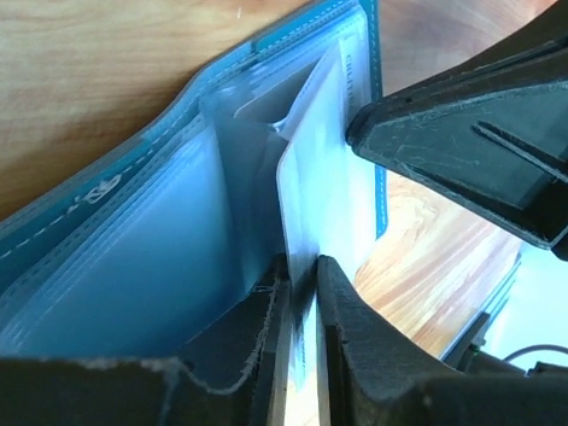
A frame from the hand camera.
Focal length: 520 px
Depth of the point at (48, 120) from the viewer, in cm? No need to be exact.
9 cm

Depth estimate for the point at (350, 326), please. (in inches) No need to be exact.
4 in

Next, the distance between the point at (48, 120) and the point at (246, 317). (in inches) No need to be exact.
2 in

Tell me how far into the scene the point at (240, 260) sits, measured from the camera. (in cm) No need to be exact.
14 cm

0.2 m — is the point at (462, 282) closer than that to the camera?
no

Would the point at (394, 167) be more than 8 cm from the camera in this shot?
yes

